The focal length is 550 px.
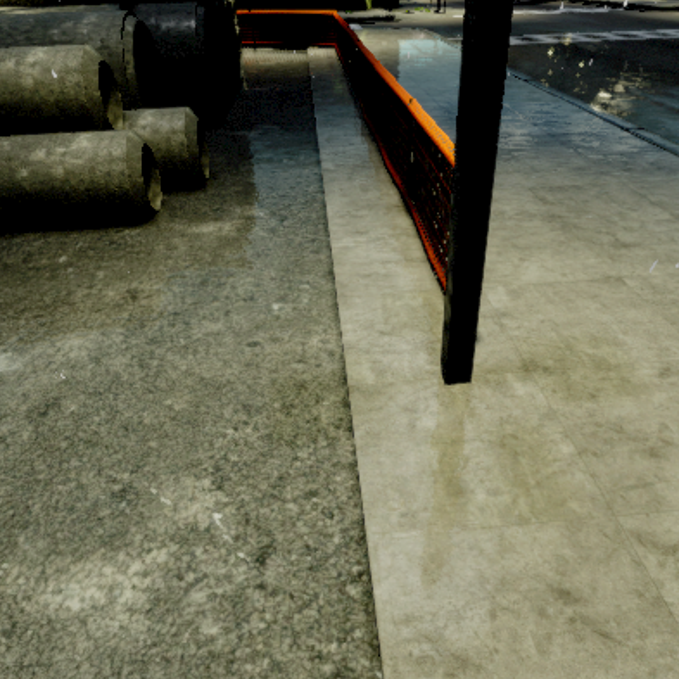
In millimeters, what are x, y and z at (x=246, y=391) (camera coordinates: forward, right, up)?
(3937, -652, -382)

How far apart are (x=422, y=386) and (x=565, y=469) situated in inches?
41.8

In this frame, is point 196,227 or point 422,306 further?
point 196,227

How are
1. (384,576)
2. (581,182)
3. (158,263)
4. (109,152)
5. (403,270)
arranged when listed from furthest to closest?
(581,182), (109,152), (158,263), (403,270), (384,576)

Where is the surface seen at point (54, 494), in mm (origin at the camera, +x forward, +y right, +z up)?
(3206, -1630, -906)

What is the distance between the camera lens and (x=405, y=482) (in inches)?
115

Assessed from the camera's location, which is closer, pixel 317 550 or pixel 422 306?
pixel 317 550

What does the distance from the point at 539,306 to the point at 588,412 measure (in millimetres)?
1323

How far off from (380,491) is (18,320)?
149 inches

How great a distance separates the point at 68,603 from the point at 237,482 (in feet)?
3.29

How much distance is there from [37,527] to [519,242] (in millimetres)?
4694

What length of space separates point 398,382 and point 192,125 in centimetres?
543

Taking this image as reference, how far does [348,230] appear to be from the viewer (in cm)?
598

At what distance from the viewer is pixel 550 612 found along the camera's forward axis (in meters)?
2.25

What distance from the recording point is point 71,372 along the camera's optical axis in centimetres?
425

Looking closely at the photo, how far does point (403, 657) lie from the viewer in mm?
2140

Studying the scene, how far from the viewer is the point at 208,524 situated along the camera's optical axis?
9.70 ft

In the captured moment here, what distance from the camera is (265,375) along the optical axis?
4081 mm

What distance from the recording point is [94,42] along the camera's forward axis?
8.14m

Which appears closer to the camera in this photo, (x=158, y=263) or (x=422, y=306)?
(x=422, y=306)

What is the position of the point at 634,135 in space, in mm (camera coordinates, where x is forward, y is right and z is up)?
(8796, 4707, 3203)

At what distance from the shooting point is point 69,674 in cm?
232

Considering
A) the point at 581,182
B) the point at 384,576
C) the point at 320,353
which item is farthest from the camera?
the point at 581,182
